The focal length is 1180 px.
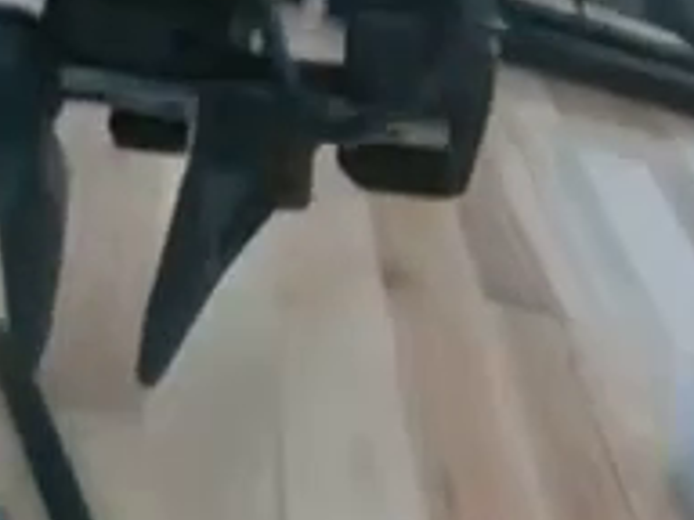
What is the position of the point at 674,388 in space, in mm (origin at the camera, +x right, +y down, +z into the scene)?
(129, 51, 458)

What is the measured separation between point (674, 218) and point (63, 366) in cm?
36.1

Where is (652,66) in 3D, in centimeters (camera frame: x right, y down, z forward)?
(19.5, -12.1, 76.0)

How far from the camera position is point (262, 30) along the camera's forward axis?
0.318 m

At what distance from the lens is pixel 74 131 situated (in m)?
0.485

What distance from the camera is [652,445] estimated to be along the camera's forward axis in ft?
1.371

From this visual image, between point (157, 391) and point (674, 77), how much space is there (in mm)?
503

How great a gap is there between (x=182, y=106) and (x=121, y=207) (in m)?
0.128

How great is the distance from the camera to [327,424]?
1.217 feet

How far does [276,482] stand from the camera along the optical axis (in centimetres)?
34.1

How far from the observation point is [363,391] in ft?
1.286

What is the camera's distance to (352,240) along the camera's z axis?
0.480 metres

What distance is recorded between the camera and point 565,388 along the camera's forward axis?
1.421ft

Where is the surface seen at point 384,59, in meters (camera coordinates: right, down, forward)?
(0.010, -0.050, 0.310)

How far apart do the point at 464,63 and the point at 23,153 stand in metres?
0.115

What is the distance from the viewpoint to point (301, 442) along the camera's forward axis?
1.181ft
